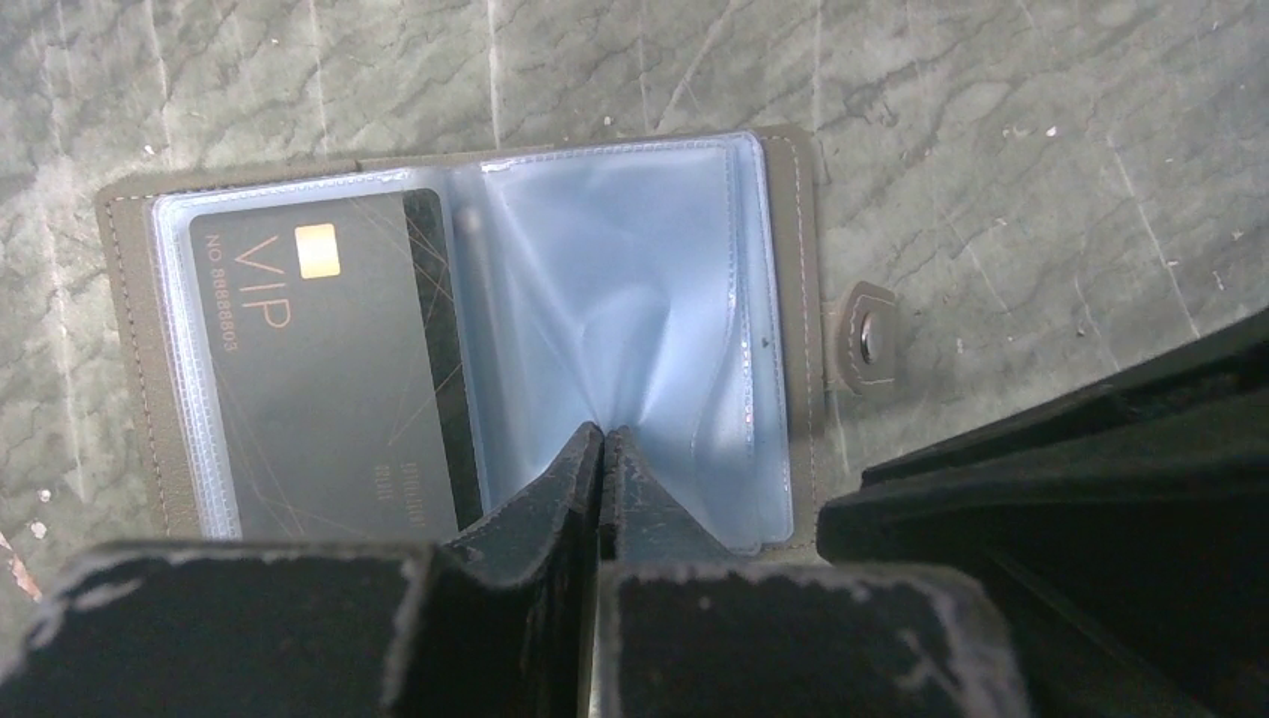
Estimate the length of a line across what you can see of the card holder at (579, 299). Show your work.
True size ≈ 16.1 cm
Opposite edges: (140, 389), (817, 337)
Size in the image = √((817 − 140)² + (389 − 337)²) = 679 px
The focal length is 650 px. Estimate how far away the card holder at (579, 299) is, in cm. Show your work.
Distance from the camera = focal length × true size / size in the image = 650 × 16.1 / 679 = 15.4 cm
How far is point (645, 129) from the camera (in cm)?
15.0
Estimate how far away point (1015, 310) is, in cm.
16.0
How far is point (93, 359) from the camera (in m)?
0.148
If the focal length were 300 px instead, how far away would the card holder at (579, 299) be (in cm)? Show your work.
Distance from the camera = focal length × true size / size in the image = 300 × 16.1 / 679 = 7.1 cm
